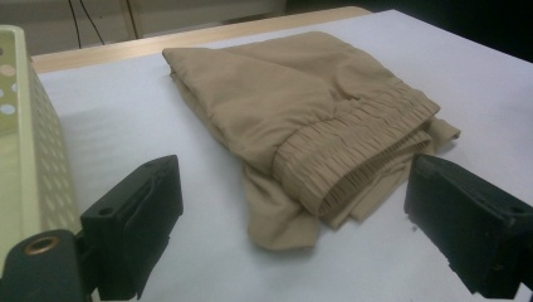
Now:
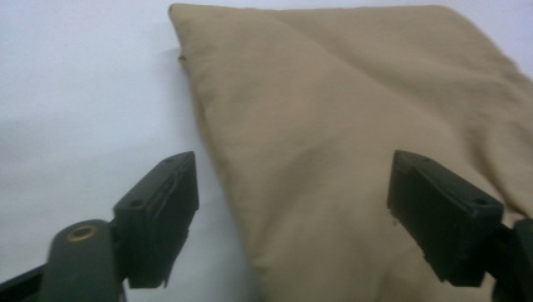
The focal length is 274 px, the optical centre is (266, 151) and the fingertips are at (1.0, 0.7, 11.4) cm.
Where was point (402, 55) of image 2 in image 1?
[290, 53]
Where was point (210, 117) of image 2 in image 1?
[193, 90]
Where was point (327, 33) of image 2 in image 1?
[247, 51]
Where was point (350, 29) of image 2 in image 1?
[260, 48]
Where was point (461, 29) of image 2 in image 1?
[324, 37]
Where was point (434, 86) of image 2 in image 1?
[307, 61]
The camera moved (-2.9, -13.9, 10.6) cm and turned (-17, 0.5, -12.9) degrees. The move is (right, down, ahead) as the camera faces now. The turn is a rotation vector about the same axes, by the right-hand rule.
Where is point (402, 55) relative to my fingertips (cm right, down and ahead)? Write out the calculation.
In image 1: (290, 53)
Lens distortion: small
With the camera's turn undone = (290, 53) rotated by (17, -0.5, 12.9) degrees = (326, -42)
Parallax in y = -42 - 55 = -97 px
Pixels from centre = -42 - 151 = -193 px
Depth = (focal length · move down - pixels from centre · move ahead) / parallax = (274 · (-13.9) - (-193) · 10.6) / (-97) = (-3808.6 - (-2045.8)) / (-97) = -1762.8 / (-97) = 18.2 cm
Right of the camera = (x - centre x) · depth / focal length = (402 - 266) · 18.2 / 274 = 9.0 cm
Down from the camera = (y - centre y) · depth / focal length = (55 - 151) · 18.2 / 274 = -6.4 cm
From the fingertips = (right, down, depth) - fingertips = (9.0, -6.4, 18.2) - (1.0, 0.7, 11.4) = (8.0, -7.1, 6.8) cm
If I closed now, would that point be between the fingertips? no
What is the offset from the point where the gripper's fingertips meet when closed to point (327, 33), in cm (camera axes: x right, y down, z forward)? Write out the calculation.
In image 1: (247, 51)
Lens distortion: small
With the camera's turn undone = (247, 51) rotated by (17, -0.5, 12.9) degrees = (278, -58)
Parallax in y = -58 - 33 = -91 px
Pixels from centre = -58 - 151 = -209 px
Depth = (focal length · move down - pixels from centre · move ahead) / parallax = (274 · (-13.9) - (-209) · 10.6) / (-91) = (-3808.6 - (-2215.4)) / (-91) = -1593.2 / (-91) = 17.5 cm
Right of the camera = (x - centre x) · depth / focal length = (327 - 266) · 17.5 / 274 = 3.9 cm
Down from the camera = (y - centre y) · depth / focal length = (33 - 151) · 17.5 / 274 = -7.5 cm
From the fingertips = (right, down, depth) - fingertips = (3.9, -7.5, 17.5) - (1.0, 0.7, 11.4) = (2.9, -8.2, 6.1) cm
If I closed now, would that point be between the fingertips? no
